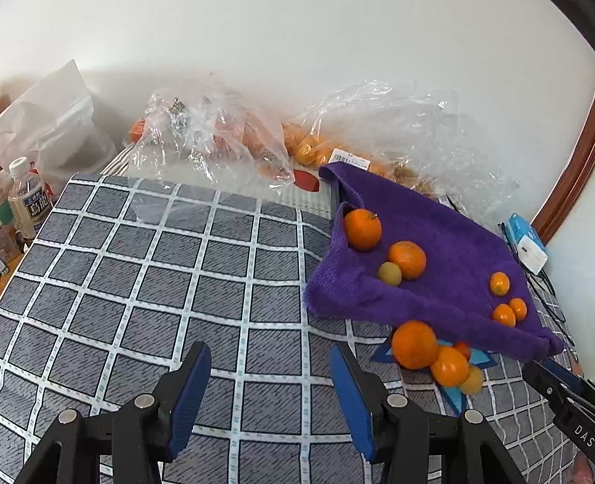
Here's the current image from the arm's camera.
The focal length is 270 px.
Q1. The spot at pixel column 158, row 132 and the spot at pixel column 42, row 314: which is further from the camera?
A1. the spot at pixel column 158, row 132

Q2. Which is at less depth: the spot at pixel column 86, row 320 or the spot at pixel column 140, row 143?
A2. the spot at pixel column 86, row 320

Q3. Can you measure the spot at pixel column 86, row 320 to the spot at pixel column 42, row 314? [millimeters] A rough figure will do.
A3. 40 millimetres

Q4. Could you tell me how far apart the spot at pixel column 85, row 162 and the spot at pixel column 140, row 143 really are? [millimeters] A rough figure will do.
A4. 213 millimetres

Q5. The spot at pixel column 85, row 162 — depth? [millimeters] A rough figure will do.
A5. 340 millimetres

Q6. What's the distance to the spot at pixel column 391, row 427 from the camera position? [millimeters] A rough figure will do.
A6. 62 millimetres

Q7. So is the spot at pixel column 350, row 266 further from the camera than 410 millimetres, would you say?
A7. nope

